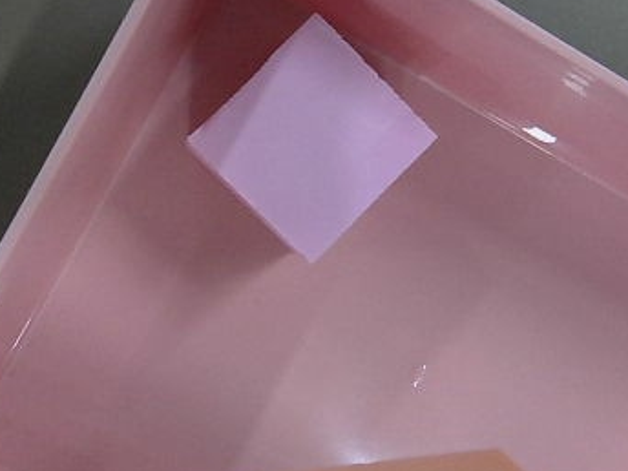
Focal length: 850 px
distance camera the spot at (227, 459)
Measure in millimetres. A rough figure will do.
357 mm
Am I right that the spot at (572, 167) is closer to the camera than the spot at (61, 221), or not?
no
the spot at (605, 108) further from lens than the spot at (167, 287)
no
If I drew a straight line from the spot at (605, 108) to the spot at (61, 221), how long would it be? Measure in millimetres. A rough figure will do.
188 mm
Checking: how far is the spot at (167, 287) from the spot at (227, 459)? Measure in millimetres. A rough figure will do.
76 mm
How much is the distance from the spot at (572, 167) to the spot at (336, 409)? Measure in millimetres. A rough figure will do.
145 mm
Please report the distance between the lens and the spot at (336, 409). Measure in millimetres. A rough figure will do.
361 mm
